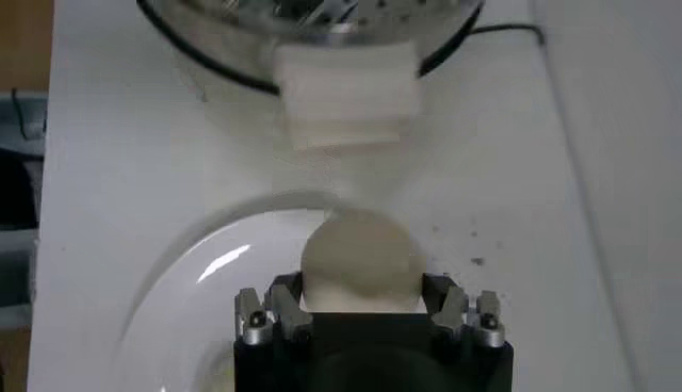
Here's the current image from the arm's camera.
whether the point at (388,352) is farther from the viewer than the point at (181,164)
No

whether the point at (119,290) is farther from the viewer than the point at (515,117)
No

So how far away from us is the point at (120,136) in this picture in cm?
37.8cm

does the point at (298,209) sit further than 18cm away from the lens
Yes

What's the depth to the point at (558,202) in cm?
42.5cm

